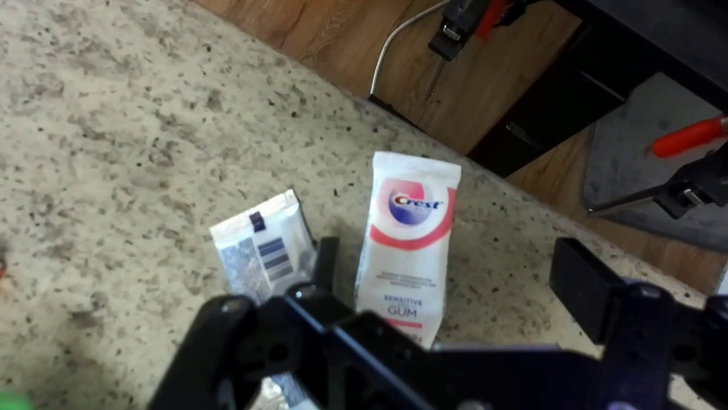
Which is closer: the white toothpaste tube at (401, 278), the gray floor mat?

the white toothpaste tube

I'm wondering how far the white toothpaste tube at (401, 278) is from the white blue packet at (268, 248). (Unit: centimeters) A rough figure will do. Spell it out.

five centimetres

